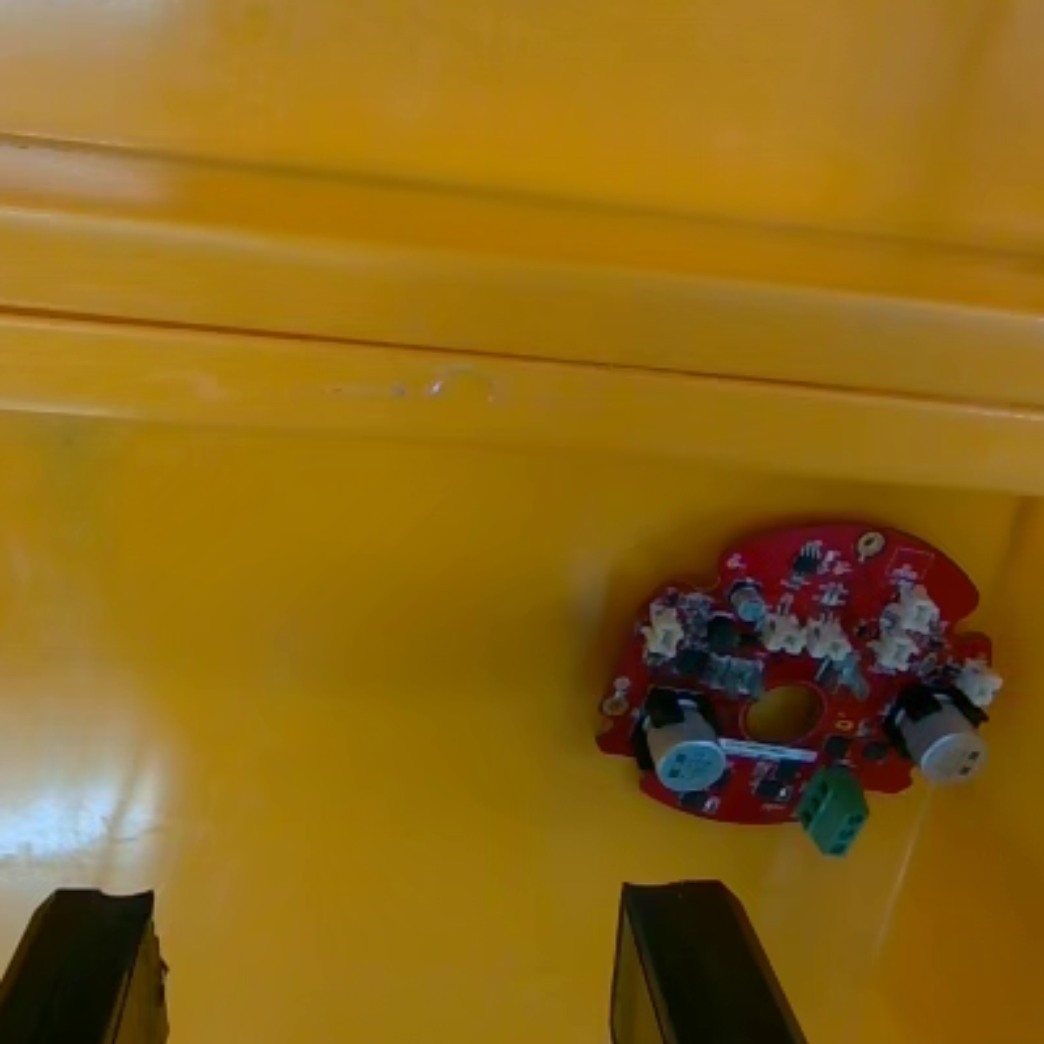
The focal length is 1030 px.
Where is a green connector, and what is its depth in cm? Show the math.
Position in the image: (831, 810)
Edge pixels: (810, 835), (858, 787)
Apparent size = √((858 - 810)² + (835 - 787)²) = 68 px
Real size ≈ 1.7 cm
Distance = focal length · real size / apparent size = 1030 · 1.7 / 68 = 25.8 cm
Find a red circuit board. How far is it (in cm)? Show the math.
Position in the image: (867, 583)
Edge pixels: (600, 720), (959, 628)
Apparent size = √((959 - 600)² + (720 - 628)²) = 371 px
Real size ≈ 8.8 cm
Distance = focal length · real size / apparent size = 1030 · 8.8 / 371 = 24.4 cm
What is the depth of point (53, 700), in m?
0.24
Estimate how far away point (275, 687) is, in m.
0.24
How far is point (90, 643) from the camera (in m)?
0.24
